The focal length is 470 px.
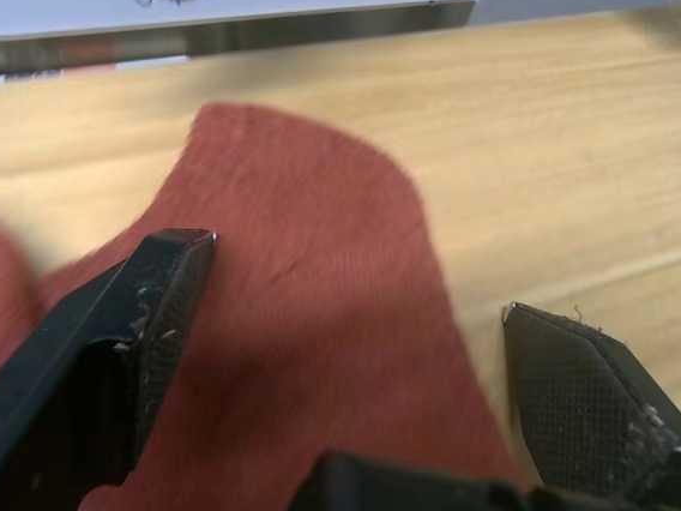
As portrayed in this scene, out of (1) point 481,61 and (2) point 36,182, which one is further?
(1) point 481,61

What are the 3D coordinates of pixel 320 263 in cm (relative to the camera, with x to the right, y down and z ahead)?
(-0.5, 0.2, 10.3)

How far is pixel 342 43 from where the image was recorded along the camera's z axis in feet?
0.523

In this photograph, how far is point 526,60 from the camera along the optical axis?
0.171 m

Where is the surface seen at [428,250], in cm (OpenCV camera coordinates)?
(2.1, -0.1, 11.2)

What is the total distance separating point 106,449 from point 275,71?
0.118 metres

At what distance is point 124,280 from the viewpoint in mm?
69

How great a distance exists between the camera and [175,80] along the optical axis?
13.5 centimetres

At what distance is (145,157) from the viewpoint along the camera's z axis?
11.9 centimetres

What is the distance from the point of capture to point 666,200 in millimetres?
135

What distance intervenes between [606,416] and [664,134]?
0.121 meters

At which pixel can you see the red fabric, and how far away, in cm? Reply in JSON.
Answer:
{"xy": [323, 298], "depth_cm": 10.0}

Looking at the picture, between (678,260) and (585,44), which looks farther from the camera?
(585,44)

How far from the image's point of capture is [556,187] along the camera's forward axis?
13.5 cm

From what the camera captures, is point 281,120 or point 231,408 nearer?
point 231,408

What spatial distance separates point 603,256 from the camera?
12.2 centimetres

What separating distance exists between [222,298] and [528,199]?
0.088m

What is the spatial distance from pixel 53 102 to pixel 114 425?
0.106 m
